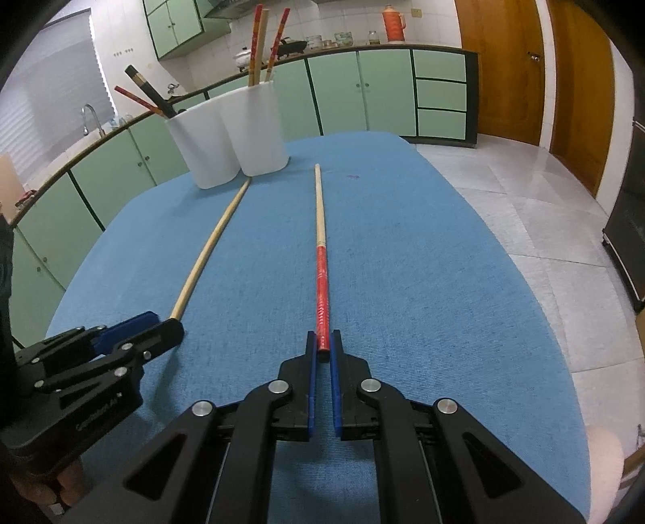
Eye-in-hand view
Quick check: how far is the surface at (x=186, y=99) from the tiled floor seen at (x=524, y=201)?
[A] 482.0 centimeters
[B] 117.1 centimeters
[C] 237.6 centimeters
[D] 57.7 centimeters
[C] 237.6 centimeters
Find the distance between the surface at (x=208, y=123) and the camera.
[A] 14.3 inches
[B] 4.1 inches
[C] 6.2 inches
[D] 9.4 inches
[D] 9.4 inches
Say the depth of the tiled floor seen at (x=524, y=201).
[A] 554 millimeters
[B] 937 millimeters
[B] 937 millimeters
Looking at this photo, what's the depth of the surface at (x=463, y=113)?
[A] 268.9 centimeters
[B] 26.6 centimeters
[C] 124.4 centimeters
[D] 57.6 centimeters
[C] 124.4 centimeters
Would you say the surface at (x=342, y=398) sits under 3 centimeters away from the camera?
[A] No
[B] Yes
[A] No
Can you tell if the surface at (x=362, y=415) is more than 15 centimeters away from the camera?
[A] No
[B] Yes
[A] No
